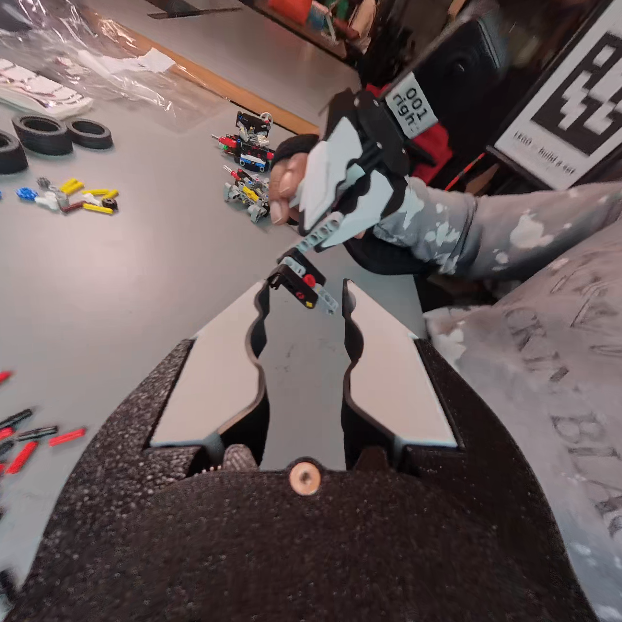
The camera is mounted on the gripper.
1. What is the depth value of the grey table at pixel (134, 269)?
24.5 centimeters
2. Estimate the distance between the camera and the spot at pixel (73, 601).
3.8 centimeters
3. Which object lies further away from the lens, the spot at pixel (83, 326) or the spot at pixel (154, 63)?
the spot at pixel (154, 63)
4. Is the camera more than 3 centimeters away from the spot at pixel (375, 387)? Return a boolean.
true
5. Depth check: which is nearer the camera, the spot at pixel (9, 199) or the spot at pixel (322, 22)?
the spot at pixel (9, 199)
6. Quick one: depth of the spot at pixel (565, 510)?
20.5 centimeters
7. Judging from the image, how far is the grey table at pixel (134, 269) from the spot at pixel (73, 601)?
25.8 centimeters
